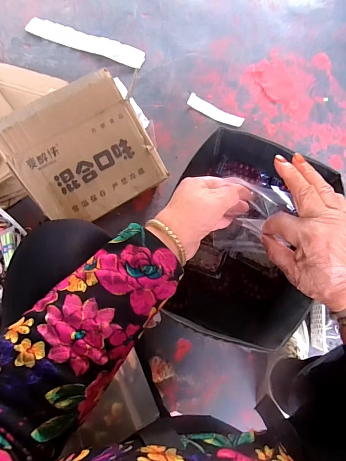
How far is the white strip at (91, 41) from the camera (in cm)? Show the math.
Endpoints: (27, 23), (144, 61)
Real size ≈ 37.9 cm
Size in pixels = √((144 − 27)² + (61 − 23)²) = 123 px
Focal length ≈ 310 px
Distance = focal length × real size ÷ size in pixels = 310 × 37.9 ÷ 123 = 95.5 cm
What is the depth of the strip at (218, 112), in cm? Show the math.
Endpoints: (188, 98), (241, 125)
Real size ≈ 17.4 cm
Size in pixels = √((241 − 188)² + (125 − 98)²) = 59 px
Distance = focal length × real size ÷ size in pixels = 310 × 17.4 ÷ 59 = 91.4 cm
